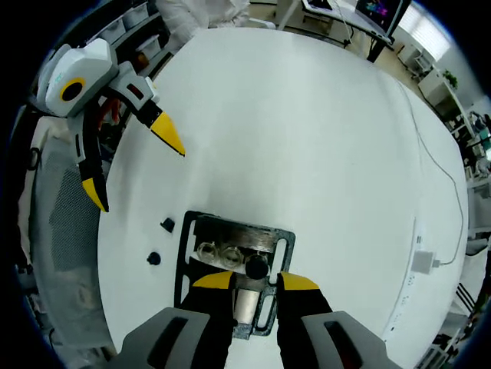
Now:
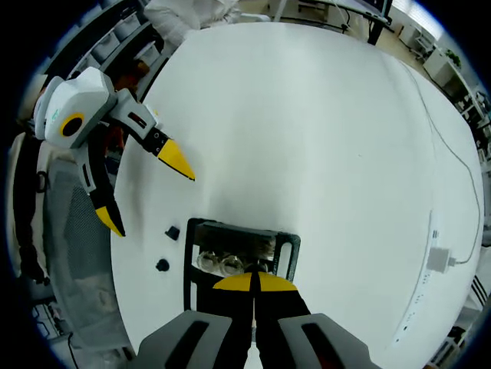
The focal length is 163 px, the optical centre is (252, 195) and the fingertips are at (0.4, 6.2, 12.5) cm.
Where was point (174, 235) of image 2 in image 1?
[169, 227]
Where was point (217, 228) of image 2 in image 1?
[219, 218]
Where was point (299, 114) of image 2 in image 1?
[296, 119]
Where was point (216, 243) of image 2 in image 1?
[217, 233]
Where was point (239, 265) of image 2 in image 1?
[240, 257]
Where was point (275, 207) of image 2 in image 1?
[269, 203]
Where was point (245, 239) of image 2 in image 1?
[246, 231]
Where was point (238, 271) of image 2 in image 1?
[238, 263]
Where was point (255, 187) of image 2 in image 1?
[251, 184]
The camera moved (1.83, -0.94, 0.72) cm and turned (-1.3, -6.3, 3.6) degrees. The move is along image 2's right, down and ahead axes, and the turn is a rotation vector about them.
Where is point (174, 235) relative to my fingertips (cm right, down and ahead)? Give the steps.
Same point in image 1: (169, 227)
Lens distortion: large, but it mostly cancels out here
Corrected for the turn = (169, 227) rotated by (1.3, 6.3, -3.6) degrees = (193, 226)
Shift in x = 193 - 174 = 19 px
Pixels from centre = 193 - 252 = -59 px
Depth = (focal length * move right - pixels from centre * move ahead) / shift = (163 * 1.83 - (-59) * 0.72) / 19 = (298.29 - (-42.48)) / 19 = 340.77 / 19 = 17.9 cm
Right of the camera ~ -9.6 cm
Down from the camera ~ 4.9 cm
From the fingertips = (right, down, depth) - fingertips = (-9.6, 4.9, 17.9) - (0.4, 6.2, 12.5) = (-10.0, -1.3, 5.4) cm
If I closed now, would that point be between the fingertips? no
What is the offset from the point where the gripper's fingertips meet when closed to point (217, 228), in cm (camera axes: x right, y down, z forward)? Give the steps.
Same point in image 1: (219, 218)
Lens distortion: small
Corrected for the turn = (219, 218) rotated by (1.3, 6.3, -3.6) degrees = (239, 215)
Shift in x = 239 - 217 = 22 px
Pixels from centre = 239 - 252 = -13 px
Depth = (focal length * move right - pixels from centre * move ahead) / shift = (163 * 1.83 - (-13) * 0.72) / 22 = (298.29 - (-9.36)) / 22 = 307.65 / 22 = 14.0 cm
Right of the camera = (x - centre x) * depth / focal length = (217 - 252) * 14.0 / 163 = -3.0 cm
Down from the camera = (y - centre y) * depth / focal length = (228 - 195) * 14.0 / 163 = 2.8 cm
From the fingertips = (right, down, depth) - fingertips = (-3.0, 2.8, 14.0) - (0.4, 6.2, 12.5) = (-3.4, -3.4, 1.5) cm
If I closed now, would that point be between the fingertips? no
